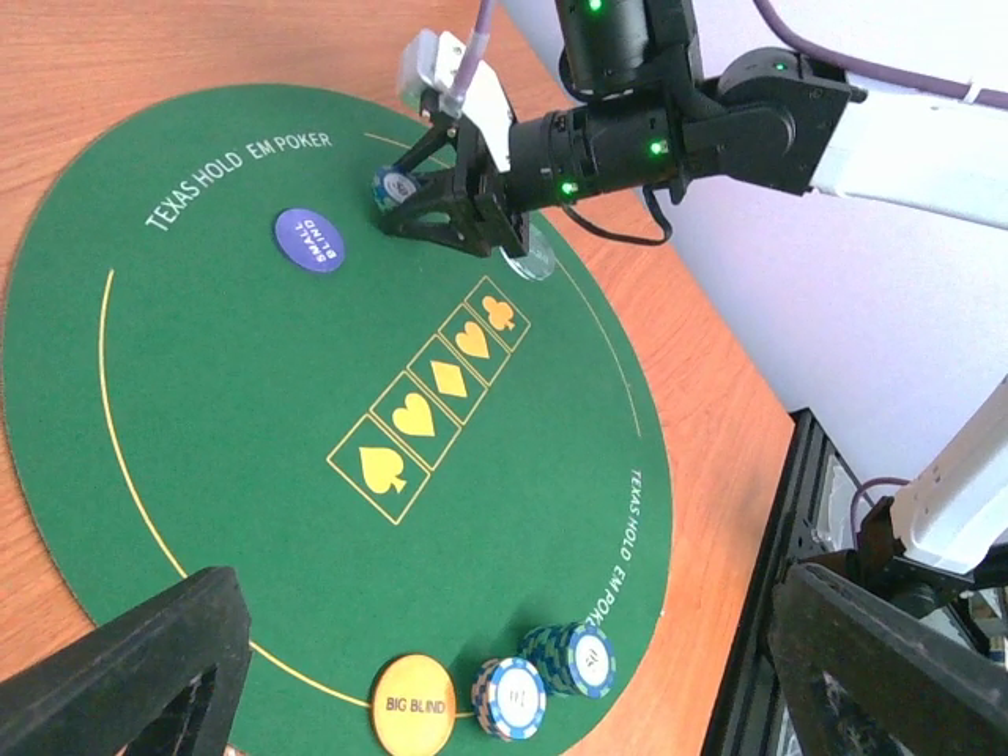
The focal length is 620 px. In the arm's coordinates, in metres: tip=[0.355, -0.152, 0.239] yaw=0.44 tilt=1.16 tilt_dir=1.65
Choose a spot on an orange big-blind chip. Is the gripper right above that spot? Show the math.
Orange big-blind chip: at (413, 706)
Spot straight below the gripper: (148, 717)
Offset right in the image ≈ 0.121 m
Offset up in the image ≈ 0.013 m
Image right, in the arm's axes = (cos(yaw), sin(yaw)) = (cos(0.44), sin(0.44)) = (0.905, 0.426)
Image up, in the arm's axes = (-sin(yaw), cos(yaw)) = (-0.426, 0.905)
Move = offset right · image right + offset up · image up = 0.121 · (0.905, 0.426) + 0.013 · (-0.426, 0.905) = (0.104, 0.063) m
New position = tip + move = (0.355, -0.152) + (0.104, 0.063) = (0.459, -0.089) m
Length of the move = √(0.104² + 0.063²) = 0.122 m
Lined up (within 0.02 m)? 0.122 ≥ 0.02, so no
